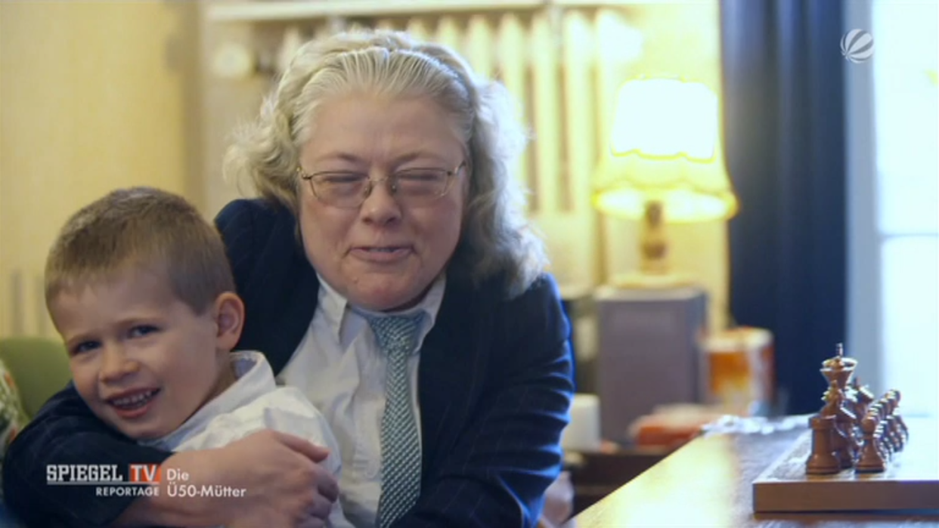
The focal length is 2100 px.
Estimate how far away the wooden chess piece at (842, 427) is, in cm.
157.1
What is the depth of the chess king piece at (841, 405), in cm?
159.2
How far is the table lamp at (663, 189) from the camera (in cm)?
348.9
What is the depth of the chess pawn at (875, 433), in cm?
160.8
